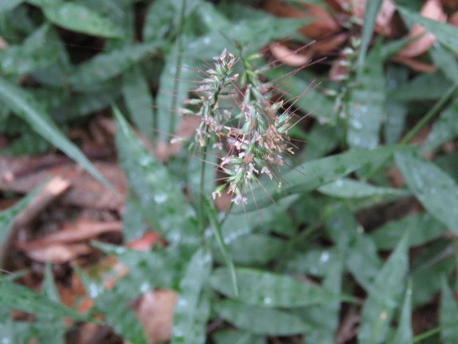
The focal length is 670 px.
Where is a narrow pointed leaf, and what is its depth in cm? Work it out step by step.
Position in the image: (319, 174)
Edge pixels: (234, 208), (393, 147)
Size in pixels = √((393 − 234)² + (208 − 147)²) = 170 px
Actual size ≈ 6.4 cm
Depth = focal length × actual size / size in pixels = 670 × 6.4 / 170 = 25.2 cm
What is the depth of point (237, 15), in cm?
36.6
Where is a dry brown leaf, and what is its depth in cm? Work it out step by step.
Position in the image: (73, 233)
Edge pixels: (17, 247), (120, 222)
Size in pixels = √((120 − 17)² + (247 − 222)²) = 106 px
Actual size ≈ 5.7 cm
Depth = focal length × actual size / size in pixels = 670 × 5.7 / 106 = 36.0 cm
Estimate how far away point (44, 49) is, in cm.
34.2
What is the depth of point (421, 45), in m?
0.346
